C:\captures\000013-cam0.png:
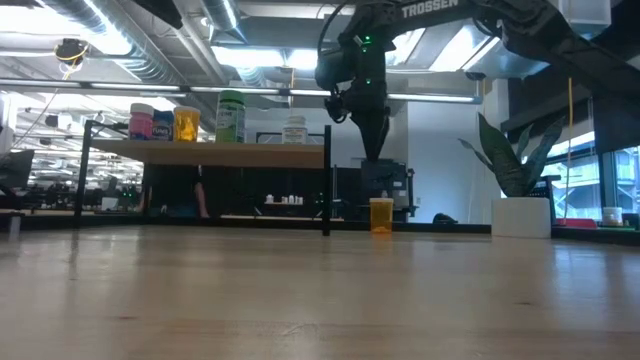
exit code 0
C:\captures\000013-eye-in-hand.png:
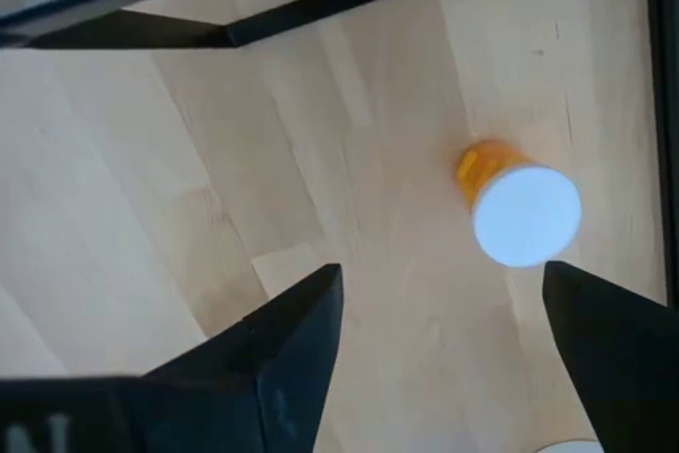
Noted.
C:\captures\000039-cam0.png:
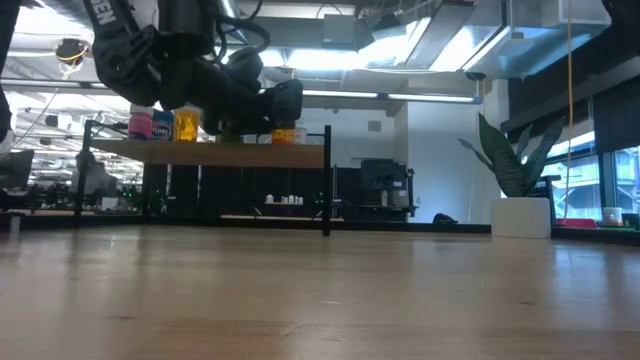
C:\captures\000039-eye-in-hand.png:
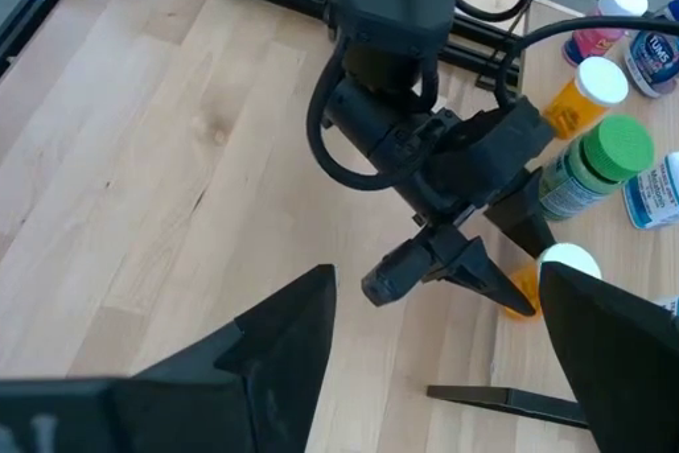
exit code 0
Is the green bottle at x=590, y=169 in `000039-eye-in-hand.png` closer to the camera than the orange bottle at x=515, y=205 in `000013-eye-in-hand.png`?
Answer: no
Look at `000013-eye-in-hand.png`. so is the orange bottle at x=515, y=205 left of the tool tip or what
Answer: no
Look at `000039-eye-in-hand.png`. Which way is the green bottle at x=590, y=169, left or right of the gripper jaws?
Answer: right
